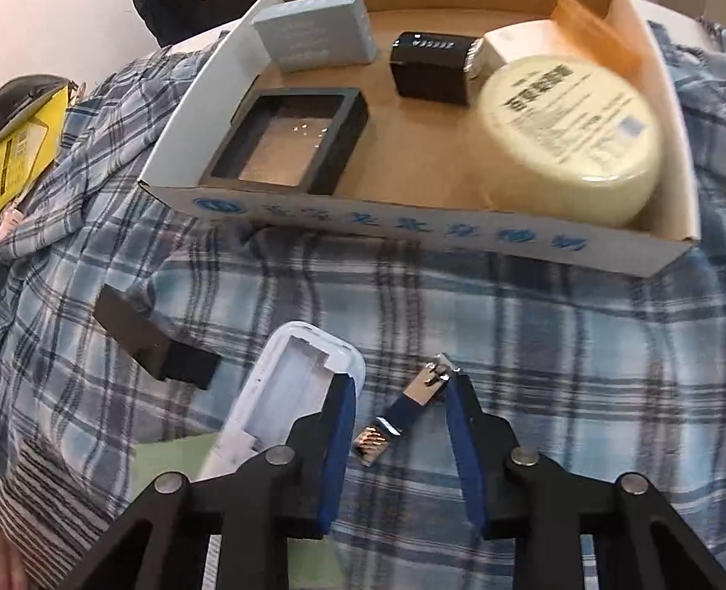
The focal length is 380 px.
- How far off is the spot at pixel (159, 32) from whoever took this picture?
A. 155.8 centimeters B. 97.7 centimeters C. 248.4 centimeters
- B
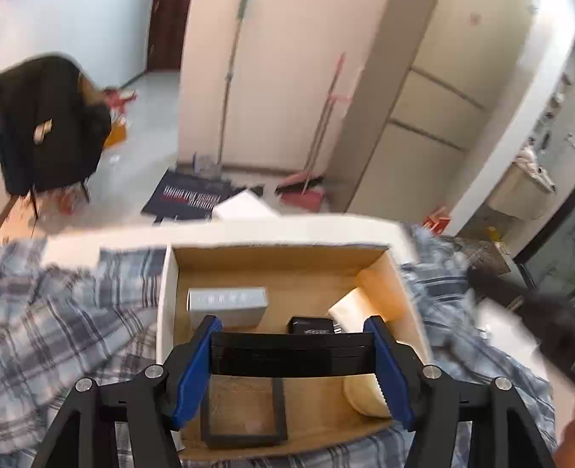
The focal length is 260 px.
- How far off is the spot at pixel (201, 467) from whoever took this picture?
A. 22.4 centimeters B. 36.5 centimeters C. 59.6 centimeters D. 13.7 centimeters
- D
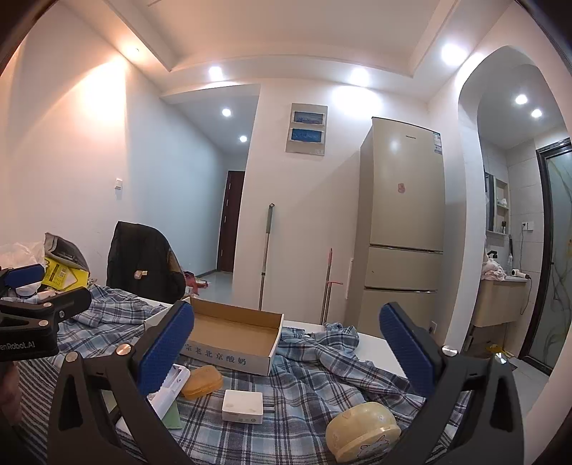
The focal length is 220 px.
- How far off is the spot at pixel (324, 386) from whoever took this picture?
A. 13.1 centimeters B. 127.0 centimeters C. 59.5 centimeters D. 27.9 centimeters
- D
